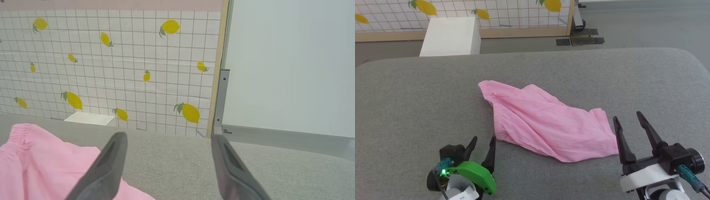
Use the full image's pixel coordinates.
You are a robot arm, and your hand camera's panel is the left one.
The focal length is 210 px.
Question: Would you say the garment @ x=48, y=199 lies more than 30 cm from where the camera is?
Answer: Nope

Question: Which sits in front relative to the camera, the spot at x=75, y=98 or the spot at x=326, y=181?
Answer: spot at x=326, y=181

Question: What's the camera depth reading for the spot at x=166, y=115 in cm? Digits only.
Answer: 98

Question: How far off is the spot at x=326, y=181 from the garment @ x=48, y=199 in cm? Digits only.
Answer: 41

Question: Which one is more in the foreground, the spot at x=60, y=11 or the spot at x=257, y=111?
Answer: spot at x=60, y=11

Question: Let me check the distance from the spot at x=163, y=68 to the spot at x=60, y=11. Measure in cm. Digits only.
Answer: 49

